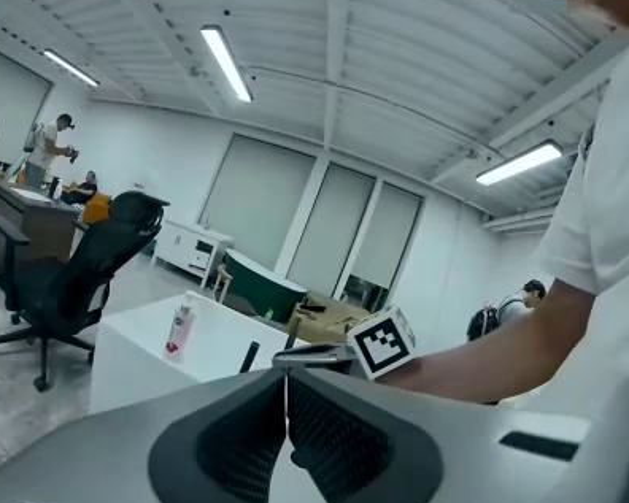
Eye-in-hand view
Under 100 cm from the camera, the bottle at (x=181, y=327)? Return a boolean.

true

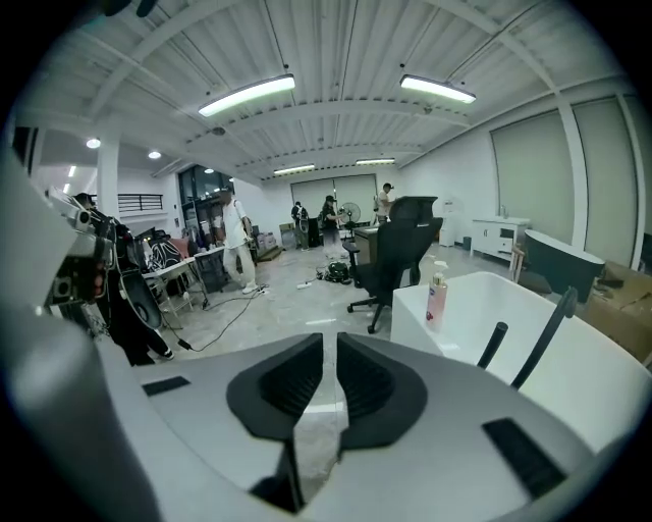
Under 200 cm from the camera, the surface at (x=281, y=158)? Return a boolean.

false

